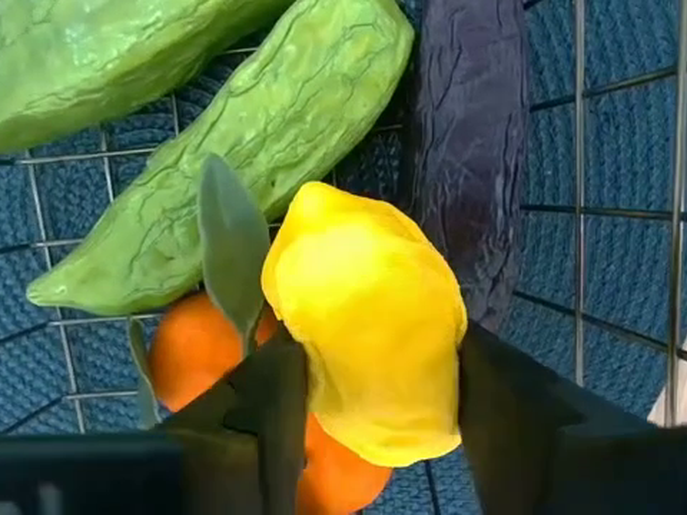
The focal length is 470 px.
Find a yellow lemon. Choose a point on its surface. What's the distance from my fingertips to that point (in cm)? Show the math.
Where the fingertips would meet: at (373, 343), depth ≈ 11.0 cm
Yellow lemon: at (359, 281), depth ≈ 8.9 cm
Forward = object depth − fingertip depth = 8.9 − 11.0 = -2.1 cm
Right of the fingertips ≈ -0.5 cm
Down from the fingertips ≈ -1.5 cm
Distance = √(forward² + right² + down²) = √((-2.1)² + (-0.5)² + (-1.5)²) = 2.6 cm
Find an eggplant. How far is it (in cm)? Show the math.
Location: (464, 162)
Edges: (404, 158), (524, 166)
Apparent span = √((524 − 404)² + (166 − 158)²) = 120 px
Real span ≈ 3.1 cm
Depth = focal length × real span ÷ apparent span = 470 × 3.1 ÷ 120 = 12.1 cm
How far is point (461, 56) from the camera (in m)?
0.12
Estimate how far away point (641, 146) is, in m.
0.14
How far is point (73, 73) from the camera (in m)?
0.11
